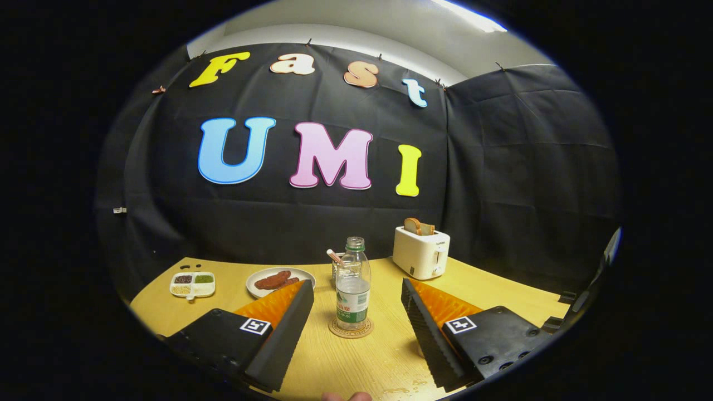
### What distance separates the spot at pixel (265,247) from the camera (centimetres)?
60.1

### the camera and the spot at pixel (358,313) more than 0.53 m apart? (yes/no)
No

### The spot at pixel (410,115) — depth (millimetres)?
898

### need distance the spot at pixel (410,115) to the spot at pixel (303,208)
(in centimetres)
82.6

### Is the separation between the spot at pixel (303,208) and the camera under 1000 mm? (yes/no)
Yes

